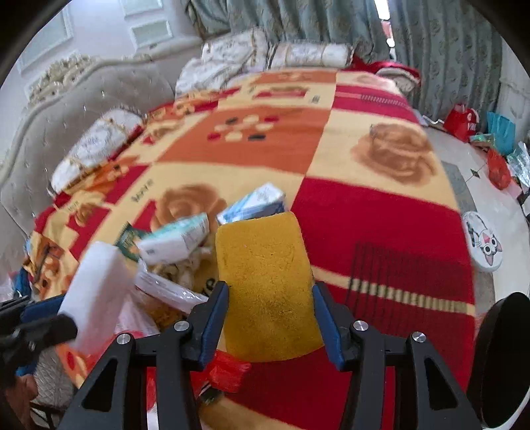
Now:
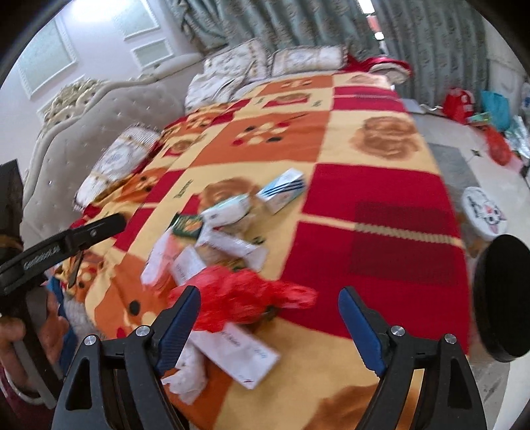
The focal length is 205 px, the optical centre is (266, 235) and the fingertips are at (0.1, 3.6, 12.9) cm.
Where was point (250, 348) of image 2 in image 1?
out of view
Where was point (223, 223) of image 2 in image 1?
[162, 261]
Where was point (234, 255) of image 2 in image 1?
[173, 308]
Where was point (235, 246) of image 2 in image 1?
[174, 299]
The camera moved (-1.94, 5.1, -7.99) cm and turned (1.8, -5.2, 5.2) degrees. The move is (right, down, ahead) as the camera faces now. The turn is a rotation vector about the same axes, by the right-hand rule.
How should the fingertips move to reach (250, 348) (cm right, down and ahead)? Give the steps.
Same point in image 1: out of view, so can't triangulate
Estimated depth ≈ 15.9 cm
Right of the camera ≈ -1.4 cm
Down from the camera ≈ 9.9 cm
Offset = (right, down, depth) - fingertips = (-1.4, 9.9, 15.9) - (0.1, 3.6, 12.9) = (-1.5, 6.3, 3.0) cm
Between the fingers? no
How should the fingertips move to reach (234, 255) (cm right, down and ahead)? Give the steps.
Same point in image 1: (173, 308)
Lens distortion: too large to triangulate
Estimated depth ≈ 23.8 cm
Right of the camera = (x - centre x) × depth / focal length = (234 - 266) × 23.8 / 205 = -3.7 cm
Down from the camera = (y - centre y) × depth / focal length = (255 - 235) × 23.8 / 205 = 2.3 cm
Offset = (right, down, depth) - fingertips = (-3.7, 2.3, 23.8) - (0.1, 3.6, 12.9) = (-3.8, -1.3, 10.9) cm
Between the fingers? no
